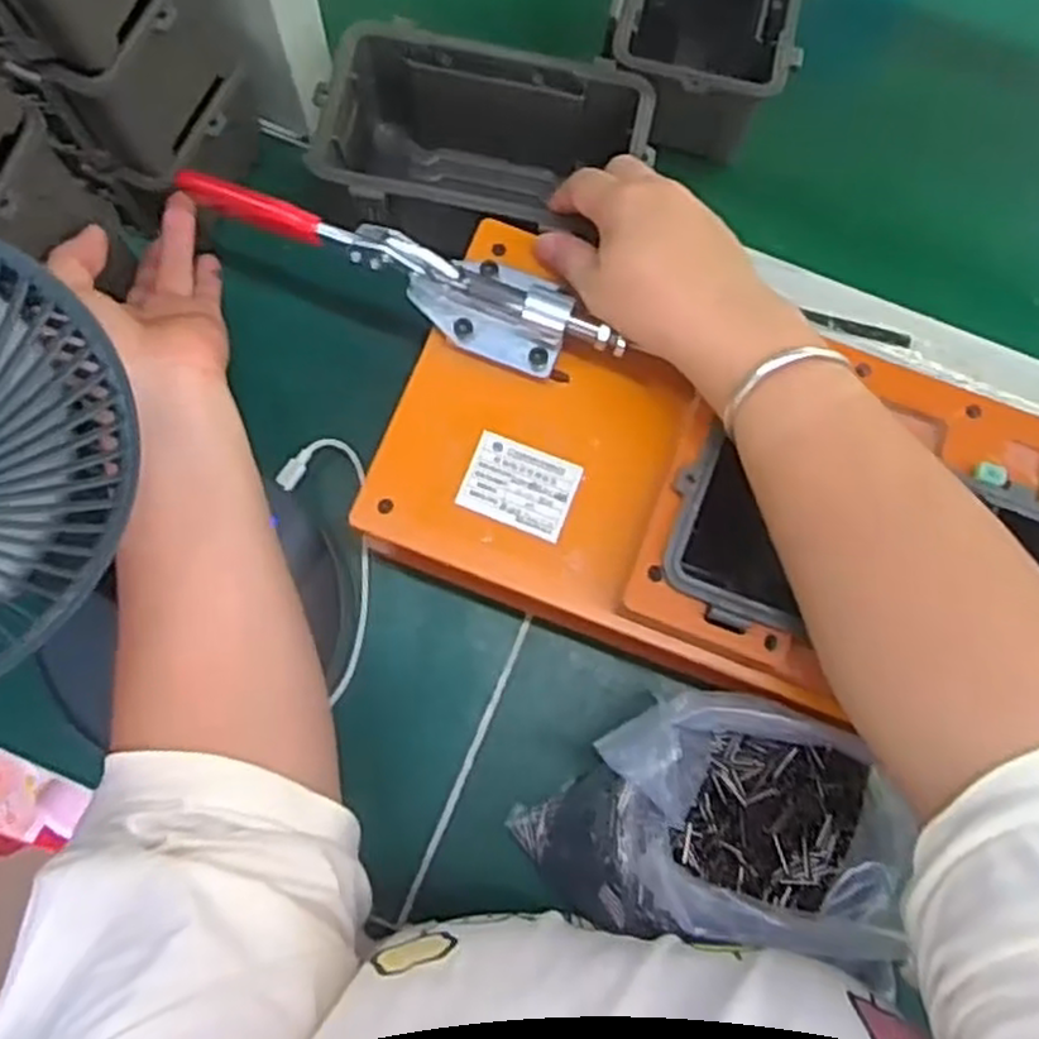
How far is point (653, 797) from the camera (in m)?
0.417
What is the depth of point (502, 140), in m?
0.479
